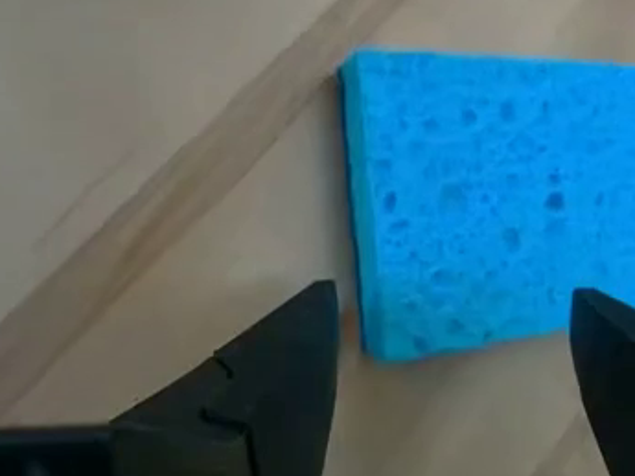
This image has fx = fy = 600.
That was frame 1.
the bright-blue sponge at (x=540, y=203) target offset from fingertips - Right 2.1 cm, up 0.8 cm, forward 3.8 cm
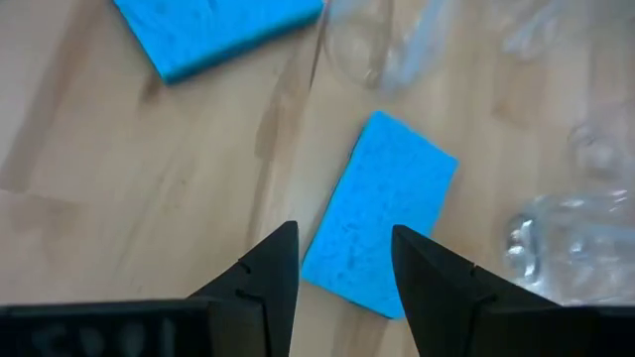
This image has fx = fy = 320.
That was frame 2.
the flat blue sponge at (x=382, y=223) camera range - 19.1 cm
